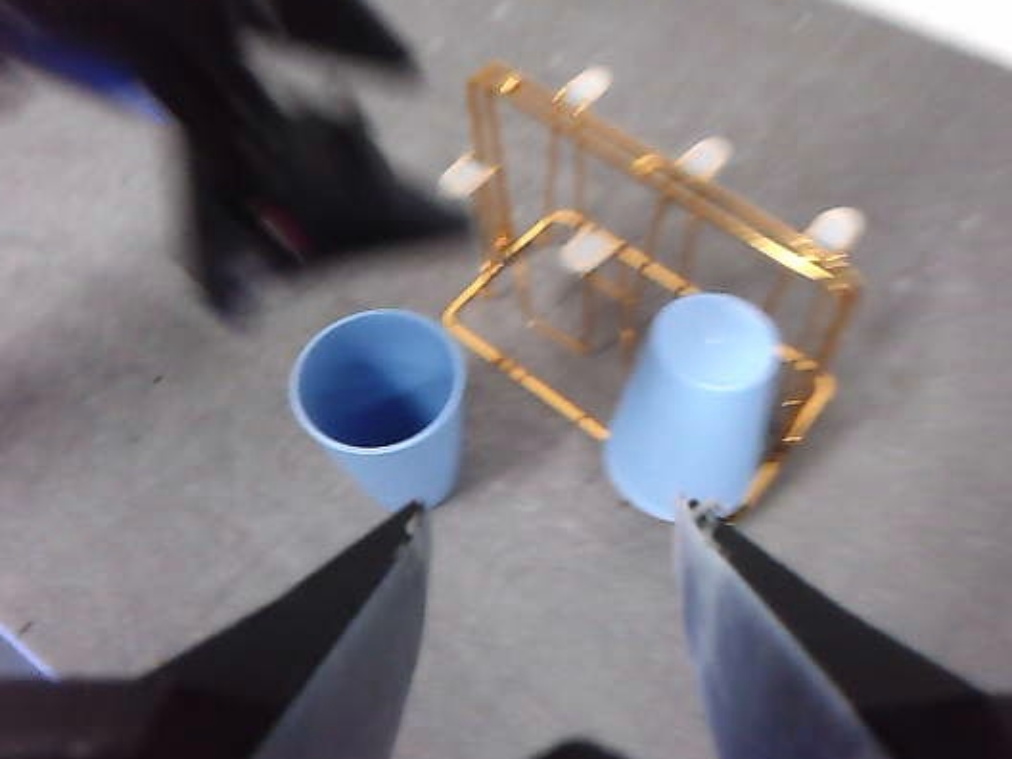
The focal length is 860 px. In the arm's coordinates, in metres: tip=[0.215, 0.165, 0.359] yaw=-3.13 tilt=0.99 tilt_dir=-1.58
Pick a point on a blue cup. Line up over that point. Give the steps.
Blue cup: at (380, 378)
Going straight down, the gripper lands: below the picture
Error right in the picture ≈ -0.093 m
Error up in the picture ≈ 0.215 m
Picture right, in the arm's axes = (cos(yaw), sin(yaw)) = (cos(-3.13), sin(-3.13)) = (-1.000, -0.012)
Picture up, in the arm's axes = (-sin(yaw), cos(yaw)) = (0.012, -1.000)
Move = error right × picture right + error up × picture up = -0.093 × (-1.000, -0.012) + 0.215 × (0.012, -1.000) = (0.096, -0.214) m
Goal = tip + move = (0.215, 0.165) + (0.096, -0.214) = (0.311, -0.049) m
Distance to move = √(0.096² + (-0.214)²) = 0.235 m
Lined up before the move (within 0.02 m)? 0.235 ≥ 0.02, so no
